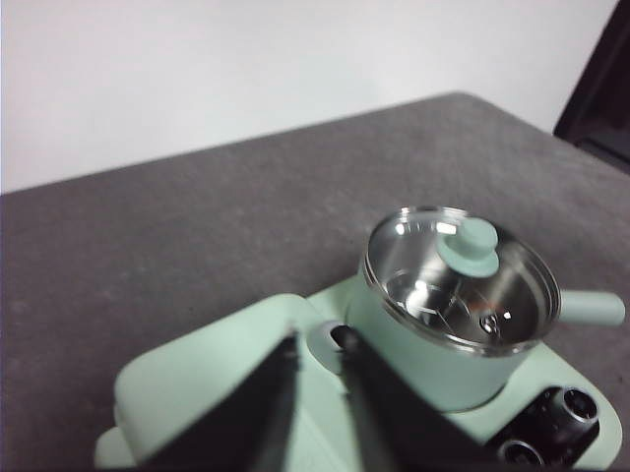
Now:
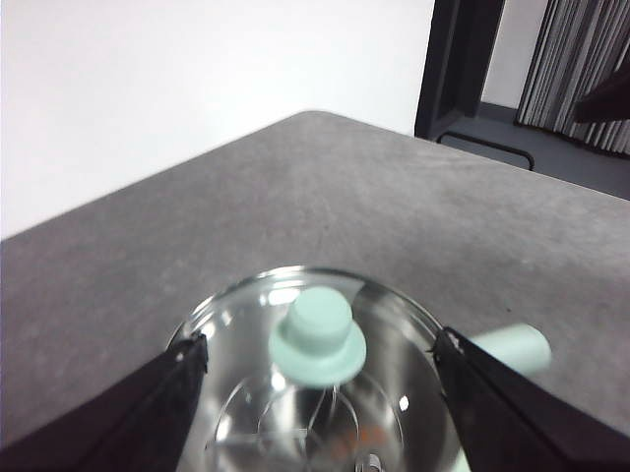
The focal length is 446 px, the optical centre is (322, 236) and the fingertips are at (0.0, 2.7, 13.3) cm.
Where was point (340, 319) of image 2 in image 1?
[491, 239]
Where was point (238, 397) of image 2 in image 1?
[395, 280]
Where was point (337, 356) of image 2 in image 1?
[480, 262]
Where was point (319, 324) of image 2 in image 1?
[476, 239]
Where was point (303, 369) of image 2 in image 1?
[457, 262]
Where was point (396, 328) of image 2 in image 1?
[512, 266]
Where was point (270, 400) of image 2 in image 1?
[411, 290]
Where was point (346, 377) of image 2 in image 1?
[482, 276]
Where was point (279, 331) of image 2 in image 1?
[444, 241]
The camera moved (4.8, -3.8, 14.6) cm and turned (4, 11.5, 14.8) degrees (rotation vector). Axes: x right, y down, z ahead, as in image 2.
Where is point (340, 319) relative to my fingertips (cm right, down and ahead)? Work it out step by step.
In image 1: (491, 239)
Lens distortion: small
Without the rotation = (491, 239) rotated by (-4, -11.5, -14.8) degrees = (395, 239)
Disparity in y = 239 - 319 = -80 px
Pixels from centre = 239 - 236 = 3 px
Depth = (focal length * move down - pixels from centre * move ahead) / disparity = (446 * (-3.8) - 3 * 14.6) / (-80) = (-1694.8 - 43.8) / (-80) = -1738.6 / (-80) = 21.7 cm
Right of the camera = (x - centre x) * depth / focal length = (340 - 322) * 21.7 / 446 = 0.9 cm
Down from the camera = (y - centre y) * depth / focal length = (319 - 236) * 21.7 / 446 = 4.0 cm
Offset = (right, down, depth) - fingertips = (0.9, 4.0, 21.7) - (0.0, 2.7, 13.3) = (0.9, 1.3, 8.4) cm
Between the fingers? no
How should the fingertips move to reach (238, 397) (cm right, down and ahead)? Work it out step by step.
In image 1: (395, 280)
Lens distortion: small
Without the rotation = (395, 280) rotated by (-4, -11.5, -14.8) degrees = (319, 302)
Disparity in y = 302 - 397 = -95 px
Pixels from centre = 302 - 236 = 66 px
Depth = (focal length * move down - pixels from centre * move ahead) / disparity = (446 * (-3.8) - 66 * 14.6) / (-95) = (-1694.8 - 963.6) / (-95) = -2658.4 / (-95) = 28.0 cm
Right of the camera = (x - centre x) * depth / focal length = (238 - 322) * 28.0 / 446 = -5.3 cm
Down from the camera = (y - centre y) * depth / focal length = (397 - 236) * 28.0 / 446 = 10.1 cm
Offset = (right, down, depth) - fingertips = (-5.3, 10.1, 28.0) - (0.0, 2.7, 13.3) = (-5.3, 7.4, 14.7) cm
Between the fingers? no
